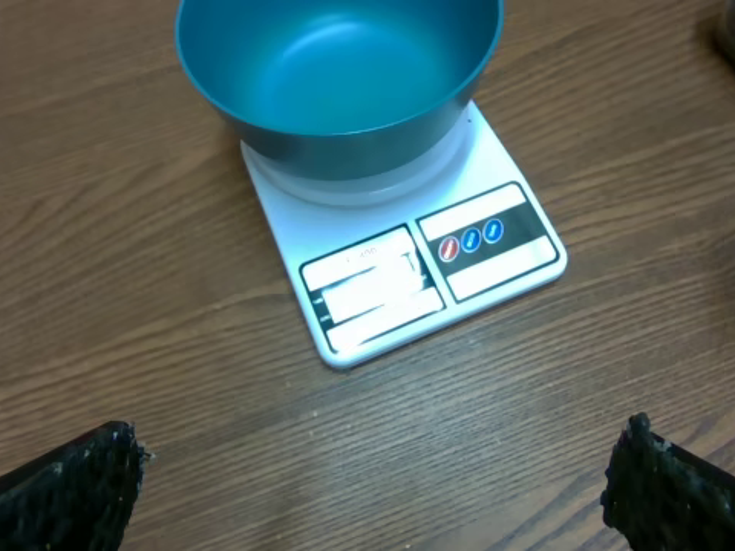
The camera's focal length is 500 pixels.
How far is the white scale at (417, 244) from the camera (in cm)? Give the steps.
Actual span ≈ 15.0 cm
Opposite edges: (285, 261), (516, 167)
Span in the image = √((516 − 285)² + (261 − 167)²) = 249 px
Depth = focal length × actual span / span in the image = 500 × 15.0 / 249 = 30.1 cm
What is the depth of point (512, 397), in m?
0.269
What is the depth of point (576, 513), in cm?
24.4
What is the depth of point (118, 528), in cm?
8.9
